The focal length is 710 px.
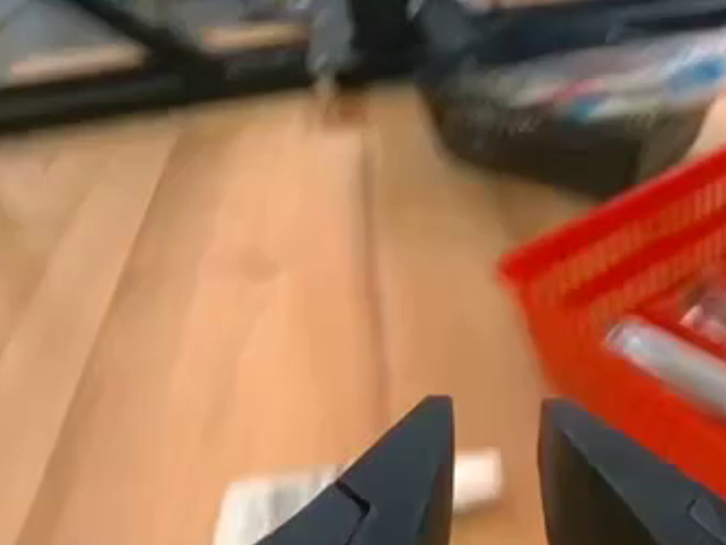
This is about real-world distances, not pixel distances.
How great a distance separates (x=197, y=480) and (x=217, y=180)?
236 millimetres

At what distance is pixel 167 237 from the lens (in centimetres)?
41.8

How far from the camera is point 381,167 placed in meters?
0.440

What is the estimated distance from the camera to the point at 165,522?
25.8 cm

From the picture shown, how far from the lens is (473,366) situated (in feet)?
0.954

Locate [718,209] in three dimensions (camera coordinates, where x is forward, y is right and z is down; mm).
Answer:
(295, 155, -28)

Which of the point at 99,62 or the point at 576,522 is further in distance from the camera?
the point at 99,62

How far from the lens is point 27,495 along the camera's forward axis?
281 millimetres

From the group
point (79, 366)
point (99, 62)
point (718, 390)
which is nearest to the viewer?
point (718, 390)

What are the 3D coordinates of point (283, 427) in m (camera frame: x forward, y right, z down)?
(0.284, -0.031, 0.062)

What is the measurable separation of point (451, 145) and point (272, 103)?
0.595 feet

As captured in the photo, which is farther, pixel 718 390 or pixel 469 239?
pixel 469 239

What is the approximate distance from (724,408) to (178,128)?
42.7cm

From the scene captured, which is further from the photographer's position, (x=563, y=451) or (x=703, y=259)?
(x=703, y=259)

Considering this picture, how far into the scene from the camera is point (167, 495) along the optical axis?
0.879 feet

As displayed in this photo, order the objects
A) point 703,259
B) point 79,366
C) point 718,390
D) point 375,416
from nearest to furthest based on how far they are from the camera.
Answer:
1. point 718,390
2. point 375,416
3. point 703,259
4. point 79,366

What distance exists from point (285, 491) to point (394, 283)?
124 millimetres

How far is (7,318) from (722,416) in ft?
1.111

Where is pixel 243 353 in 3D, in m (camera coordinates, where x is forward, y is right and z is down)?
(0.325, -0.052, 0.037)

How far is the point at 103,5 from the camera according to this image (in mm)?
527

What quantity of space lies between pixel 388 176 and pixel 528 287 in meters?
0.206

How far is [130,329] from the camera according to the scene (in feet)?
1.160

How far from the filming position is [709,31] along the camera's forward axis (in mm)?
538
